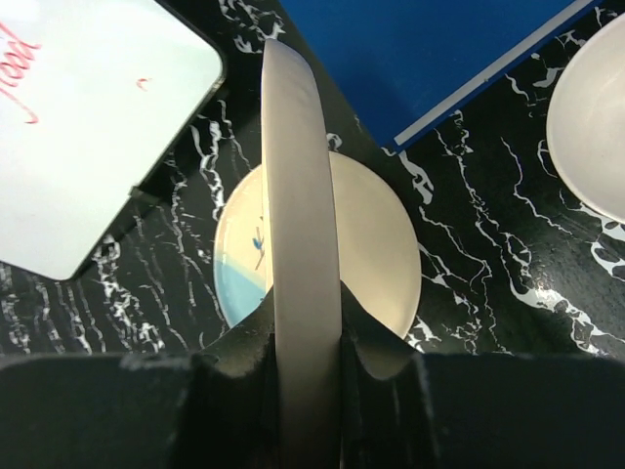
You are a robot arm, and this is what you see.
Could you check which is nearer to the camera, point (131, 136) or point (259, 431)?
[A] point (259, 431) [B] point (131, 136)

A

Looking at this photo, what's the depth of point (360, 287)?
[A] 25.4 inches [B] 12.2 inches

B

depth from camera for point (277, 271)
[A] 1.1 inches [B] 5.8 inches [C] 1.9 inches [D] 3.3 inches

D

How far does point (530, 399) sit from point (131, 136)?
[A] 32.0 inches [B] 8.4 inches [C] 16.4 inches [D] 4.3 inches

C

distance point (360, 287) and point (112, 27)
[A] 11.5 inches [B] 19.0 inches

A

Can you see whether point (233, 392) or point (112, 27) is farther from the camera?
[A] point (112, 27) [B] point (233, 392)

A

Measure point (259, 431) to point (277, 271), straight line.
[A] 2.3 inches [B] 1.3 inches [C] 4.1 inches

B

